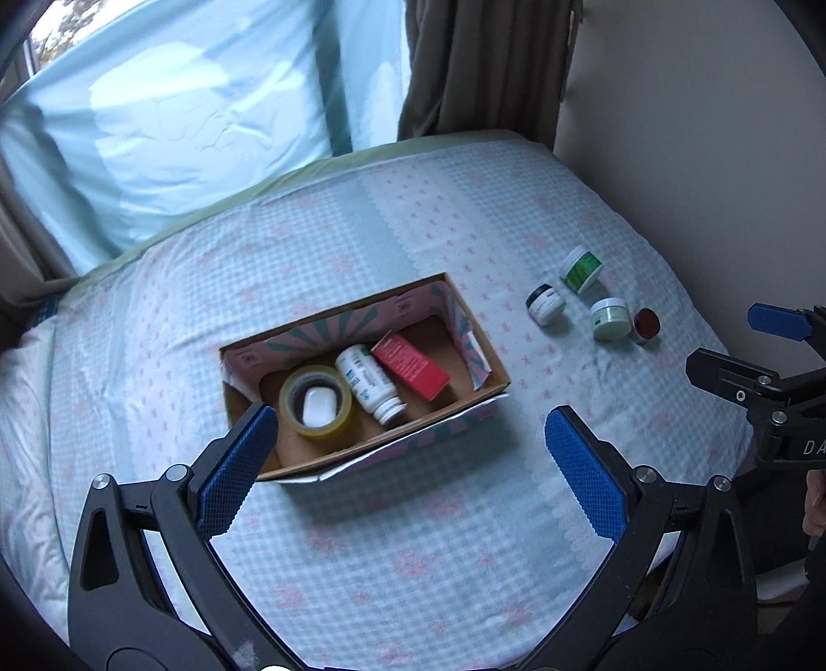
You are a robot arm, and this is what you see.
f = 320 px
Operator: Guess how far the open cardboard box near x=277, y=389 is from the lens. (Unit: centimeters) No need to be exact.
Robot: 42 centimeters
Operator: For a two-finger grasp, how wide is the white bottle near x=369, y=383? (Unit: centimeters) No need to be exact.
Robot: 5 centimeters
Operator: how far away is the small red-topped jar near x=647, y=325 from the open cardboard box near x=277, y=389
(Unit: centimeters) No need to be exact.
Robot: 60 centimeters
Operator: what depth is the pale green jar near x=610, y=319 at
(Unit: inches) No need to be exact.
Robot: 17 inches
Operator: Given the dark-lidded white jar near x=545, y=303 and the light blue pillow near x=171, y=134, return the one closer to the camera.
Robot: The dark-lidded white jar
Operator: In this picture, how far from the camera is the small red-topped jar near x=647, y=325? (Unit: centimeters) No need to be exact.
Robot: 43 centimeters
